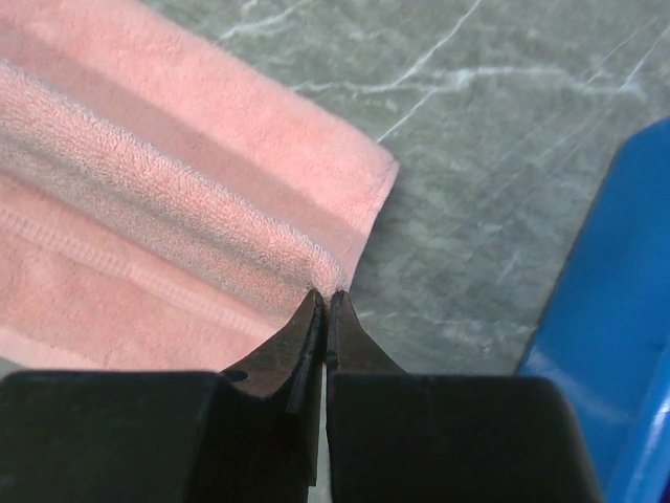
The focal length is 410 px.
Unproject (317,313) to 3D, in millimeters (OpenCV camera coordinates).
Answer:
(-7, 18, 118)

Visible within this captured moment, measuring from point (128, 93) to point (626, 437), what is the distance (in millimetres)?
292

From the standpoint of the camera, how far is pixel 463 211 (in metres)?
0.28

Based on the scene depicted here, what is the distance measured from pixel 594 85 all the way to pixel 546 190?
0.292ft

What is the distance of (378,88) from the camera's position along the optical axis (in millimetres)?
266

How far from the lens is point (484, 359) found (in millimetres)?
276

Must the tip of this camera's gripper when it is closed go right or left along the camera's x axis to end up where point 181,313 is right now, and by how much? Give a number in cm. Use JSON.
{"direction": "left", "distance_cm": 8.1}

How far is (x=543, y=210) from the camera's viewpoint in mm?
288

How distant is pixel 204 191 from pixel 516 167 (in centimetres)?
21.4

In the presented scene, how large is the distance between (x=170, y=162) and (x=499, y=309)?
222mm

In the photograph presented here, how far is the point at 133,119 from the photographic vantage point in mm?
228

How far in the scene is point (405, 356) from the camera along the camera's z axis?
26.5 cm

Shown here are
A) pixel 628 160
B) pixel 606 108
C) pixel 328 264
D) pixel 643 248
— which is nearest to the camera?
pixel 328 264

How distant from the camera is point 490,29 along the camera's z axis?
28.3 centimetres

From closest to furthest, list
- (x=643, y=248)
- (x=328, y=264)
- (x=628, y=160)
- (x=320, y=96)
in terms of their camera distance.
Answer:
(x=328, y=264), (x=643, y=248), (x=320, y=96), (x=628, y=160)

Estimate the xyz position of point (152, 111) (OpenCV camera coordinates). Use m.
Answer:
(-0.108, -0.078, 0.231)

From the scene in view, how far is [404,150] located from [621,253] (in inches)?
5.55

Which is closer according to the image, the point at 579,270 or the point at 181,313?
the point at 181,313

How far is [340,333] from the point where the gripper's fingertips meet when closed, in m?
0.05

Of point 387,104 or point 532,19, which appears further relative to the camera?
point 532,19

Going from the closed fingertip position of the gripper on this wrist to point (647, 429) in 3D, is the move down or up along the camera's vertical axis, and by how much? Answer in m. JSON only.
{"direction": "down", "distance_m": 0.050}

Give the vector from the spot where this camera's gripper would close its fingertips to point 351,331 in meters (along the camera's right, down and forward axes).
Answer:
(0.007, 0.002, -0.048)

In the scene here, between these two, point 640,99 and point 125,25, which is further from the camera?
point 640,99

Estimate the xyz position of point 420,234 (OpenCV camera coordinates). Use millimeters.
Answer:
(50, -10, 269)

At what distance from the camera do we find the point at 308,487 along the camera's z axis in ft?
0.25

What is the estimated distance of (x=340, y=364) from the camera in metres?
0.08

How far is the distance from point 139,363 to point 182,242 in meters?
0.08
